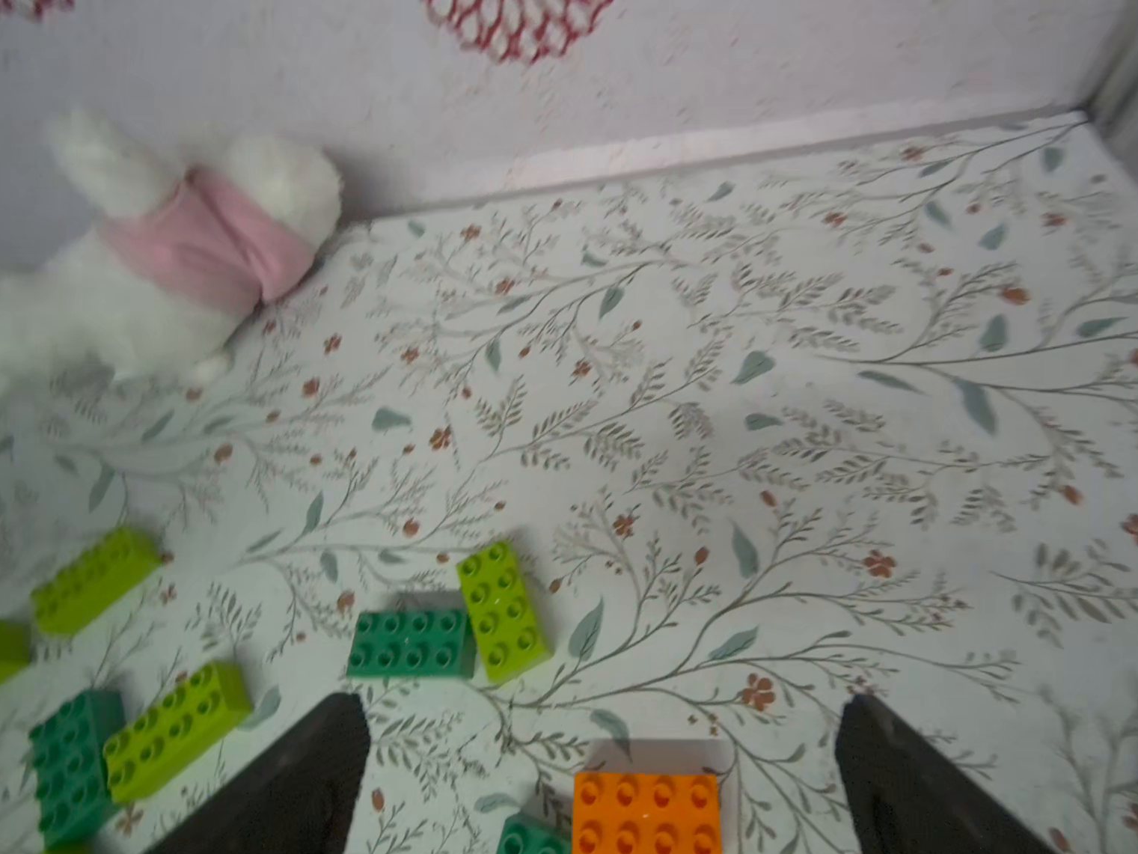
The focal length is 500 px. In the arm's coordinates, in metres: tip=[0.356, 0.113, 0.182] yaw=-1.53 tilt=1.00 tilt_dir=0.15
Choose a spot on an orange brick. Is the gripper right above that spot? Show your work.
Orange brick: pixel (646, 821)
Where the gripper would land: (665, 745)
Offset right in the image ≈ -0.009 m
Offset up in the image ≈ -0.028 m
Image right, in the arm's axes = (cos(yaw), sin(yaw)) = (cos(-1.53), sin(-1.53)) = (0.041, -0.999)
Image up, in the arm's axes = (-sin(yaw), cos(yaw)) = (0.999, 0.041)
Move = offset right * image right + offset up * image up = -0.009 * (0.041, -0.999) + (-0.028) * (0.999, 0.041) = (-0.028, 0.008) m
Goal = tip + move = (0.356, 0.113) + (-0.028, 0.008) = (0.328, 0.121) m
Length of the move = sqrt((-0.028)^2 + 0.008^2) = 0.029 m
Lined up (within 0.02 m)? 0.029 >= 0.02, so no
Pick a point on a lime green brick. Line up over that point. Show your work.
Lime green brick: pixel (187, 721)
Where the gripper would land: (665, 745)
Offset right in the image ≈ -0.258 m
Offset up in the image ≈ 0.008 m
Image right, in the arm's axes = (cos(yaw), sin(yaw)) = (cos(-1.53), sin(-1.53)) = (0.041, -0.999)
Image up, in the arm's axes = (-sin(yaw), cos(yaw)) = (0.999, 0.041)
Move = offset right * image right + offset up * image up = -0.258 * (0.041, -0.999) + 0.008 * (0.999, 0.041) = (-0.003, 0.258) m
Goal = tip + move = (0.356, 0.113) + (-0.003, 0.258) = (0.353, 0.371) m
Length of the move = sqrt((-0.003)^2 + 0.258^2) = 0.258 m
Lined up to begin with (within 0.02 m)? 0.258 >= 0.02, so no
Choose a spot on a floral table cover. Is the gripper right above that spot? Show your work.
Floral table cover: pixel (860, 419)
Where the gripper would land: (665, 745)
Offset right in the image ≈ 0.131 m
Offset up in the image ≈ 0.167 m
Image right, in the arm's axes = (cos(yaw), sin(yaw)) = (cos(-1.53), sin(-1.53)) = (0.041, -0.999)
Image up, in the arm's axes = (-sin(yaw), cos(yaw)) = (0.999, 0.041)
Move = offset right * image right + offset up * image up = 0.131 * (0.041, -0.999) + 0.167 * (0.999, 0.041) = (0.172, -0.124) m
Goal = tip + move = (0.356, 0.113) + (0.172, -0.124) = (0.528, -0.011) m
Length of the move = sqrt(0.172^2 + (-0.124)^2) = 0.212 m
Lined up (within 0.02 m)? 0.212 >= 0.02, so no
